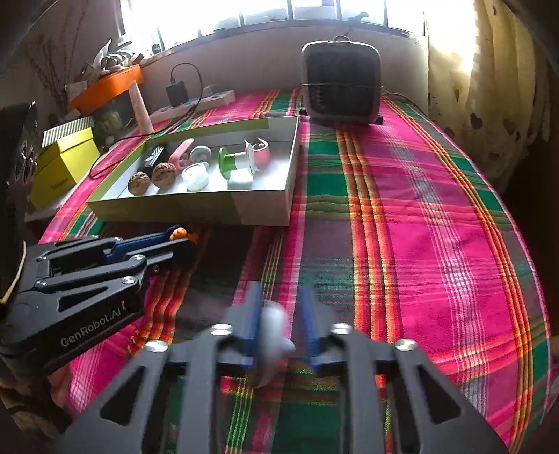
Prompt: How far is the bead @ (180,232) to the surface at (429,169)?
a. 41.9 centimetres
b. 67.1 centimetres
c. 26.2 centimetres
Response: c

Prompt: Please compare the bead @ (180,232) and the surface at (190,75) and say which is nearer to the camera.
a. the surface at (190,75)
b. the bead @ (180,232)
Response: b

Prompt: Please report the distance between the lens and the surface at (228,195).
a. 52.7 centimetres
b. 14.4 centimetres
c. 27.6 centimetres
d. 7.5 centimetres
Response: b

